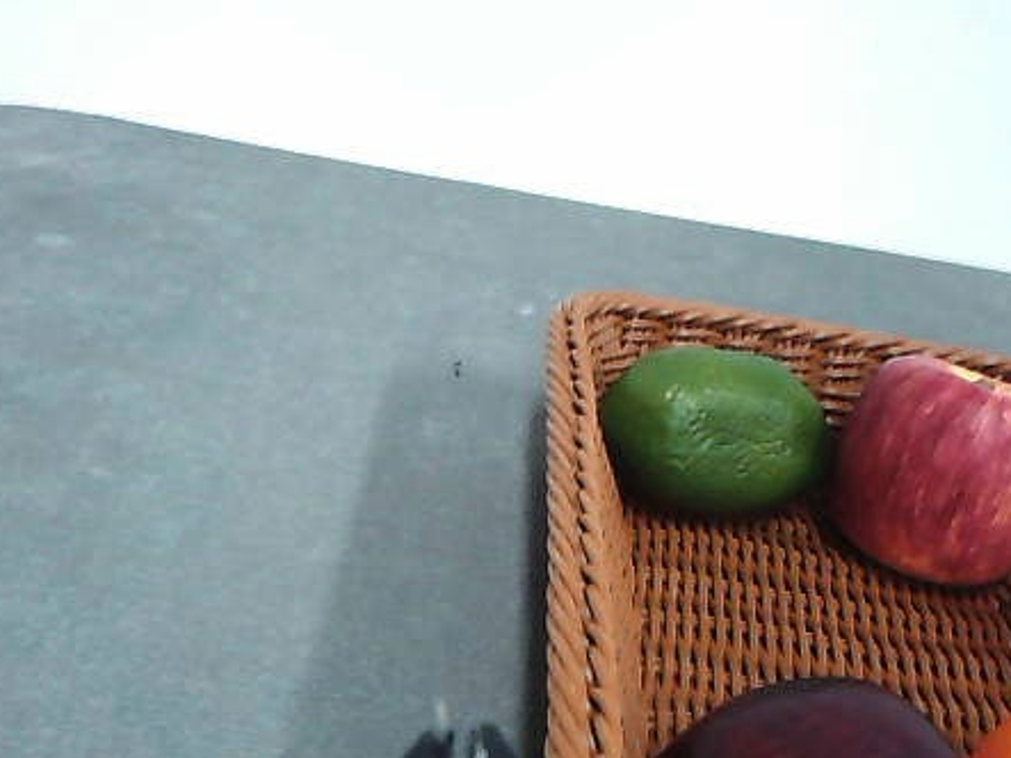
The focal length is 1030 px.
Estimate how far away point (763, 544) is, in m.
0.370
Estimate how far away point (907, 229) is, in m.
0.721
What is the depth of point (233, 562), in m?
0.333
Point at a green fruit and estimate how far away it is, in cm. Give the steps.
Pixel: (710, 430)
Endpoints: (713, 348), (713, 512)
Span in pixels = 512 − 348 = 164 px
Physical span ≈ 5.6 cm
Depth = focal length × physical span / span in pixels = 1030 × 5.6 / 164 = 35.2 cm
